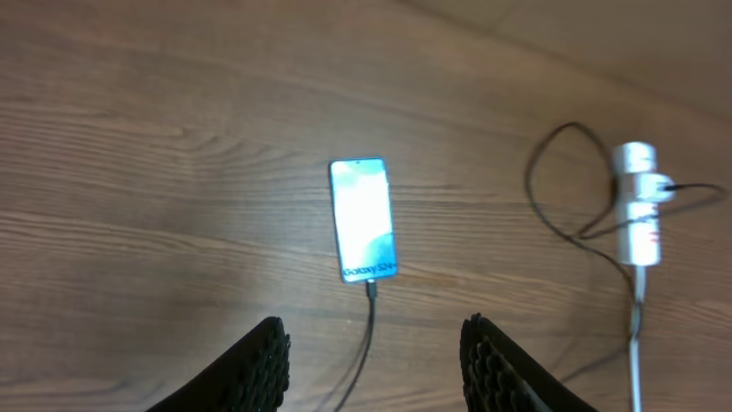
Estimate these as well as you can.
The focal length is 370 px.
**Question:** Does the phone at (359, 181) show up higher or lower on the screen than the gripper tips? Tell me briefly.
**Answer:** In the photo, the phone at (359, 181) appears higher than the gripper tips.

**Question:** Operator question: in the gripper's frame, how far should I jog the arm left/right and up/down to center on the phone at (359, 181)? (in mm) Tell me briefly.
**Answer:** Shift 10 millimetres to the left and 111 millimetres down.

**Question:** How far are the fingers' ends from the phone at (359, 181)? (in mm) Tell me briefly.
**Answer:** Around 393 millimetres, I'd say.

